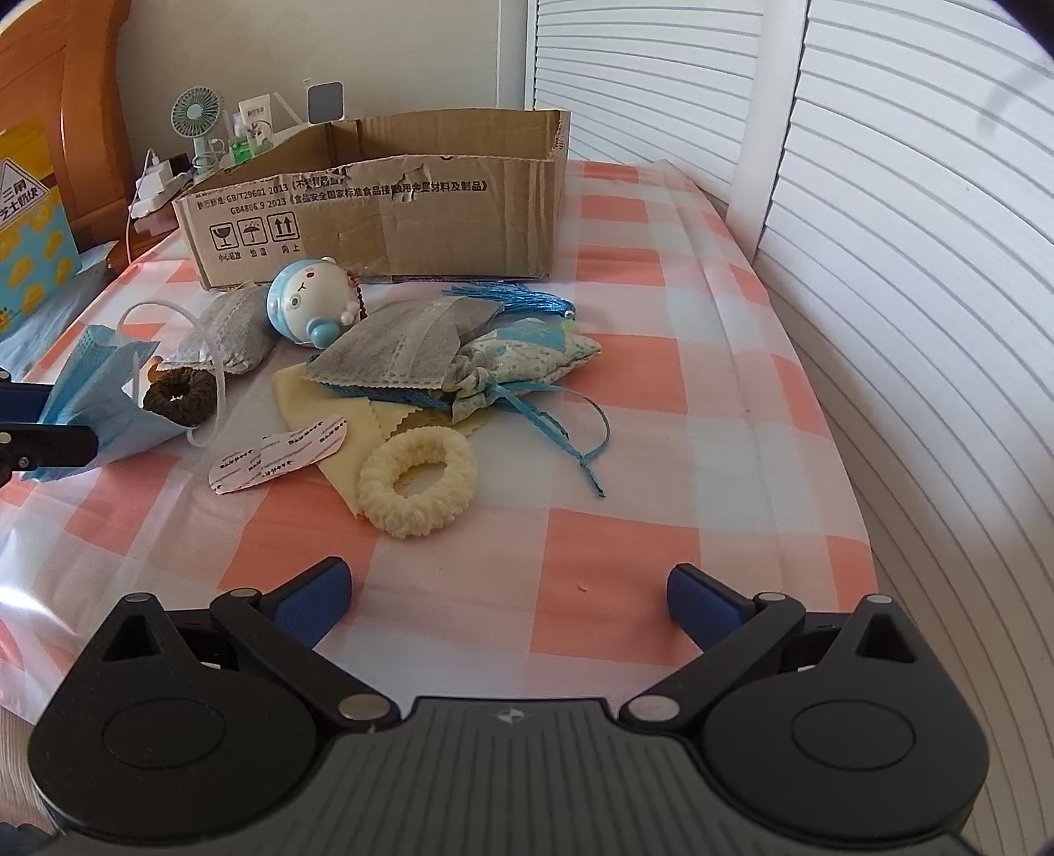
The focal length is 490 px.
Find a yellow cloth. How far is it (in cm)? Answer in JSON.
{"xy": [305, 402], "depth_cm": 20.5}
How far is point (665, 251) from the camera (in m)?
0.315
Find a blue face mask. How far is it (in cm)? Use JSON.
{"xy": [89, 394], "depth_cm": 14.2}
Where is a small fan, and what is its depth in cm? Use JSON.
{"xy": [195, 111], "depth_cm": 58.3}
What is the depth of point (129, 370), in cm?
16.0
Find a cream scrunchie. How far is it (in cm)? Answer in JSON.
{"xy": [400, 515], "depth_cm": 16.0}
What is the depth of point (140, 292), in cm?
31.2
